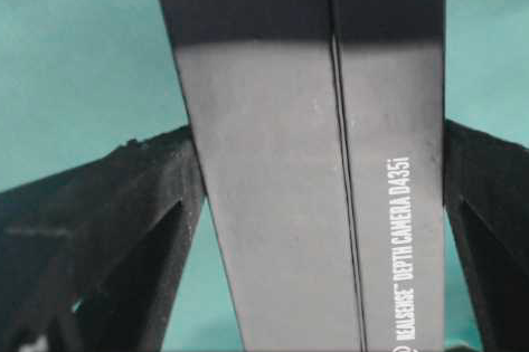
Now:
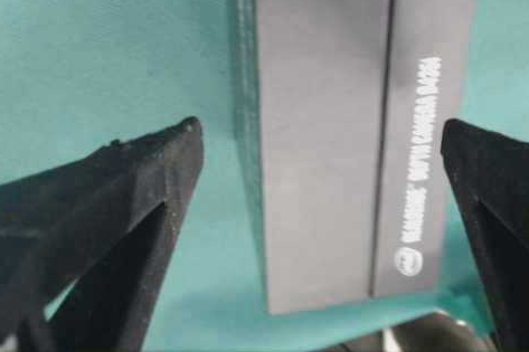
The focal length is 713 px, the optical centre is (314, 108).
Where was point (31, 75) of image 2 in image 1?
[50, 108]
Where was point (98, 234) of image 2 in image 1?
on the gripper
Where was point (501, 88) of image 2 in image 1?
[512, 119]
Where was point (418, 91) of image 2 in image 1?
moved
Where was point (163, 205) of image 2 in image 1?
on the gripper
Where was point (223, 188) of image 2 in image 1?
hidden
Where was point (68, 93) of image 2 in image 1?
[85, 125]
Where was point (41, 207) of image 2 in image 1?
on the gripper
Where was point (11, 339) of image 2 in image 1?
on the gripper
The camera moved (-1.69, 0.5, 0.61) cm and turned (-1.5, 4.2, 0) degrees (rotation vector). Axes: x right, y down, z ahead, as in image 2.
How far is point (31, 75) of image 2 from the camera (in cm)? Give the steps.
Match in image 1: (50, 108)
Lens distortion: small
Without the rotation = (50, 108) rotated by (1.5, -4.2, 0) degrees = (-11, 89)
Parallax in x = -11 - 31 = -42 px
Pixels from centre = -11 - 314 = -325 px
Depth = (focal length * move right - pixels from centre * move ahead) / parallax = (713 * (-1.69) - (-325) * 0.61) / (-42) = (-1204.97 - (-198.25)) / (-42) = -1006.72 / (-42) = 24.0 cm
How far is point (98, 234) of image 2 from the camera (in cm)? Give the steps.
Match in image 1: it moves with the camera, so can't triangulate
Estimated depth: about 11.1 cm
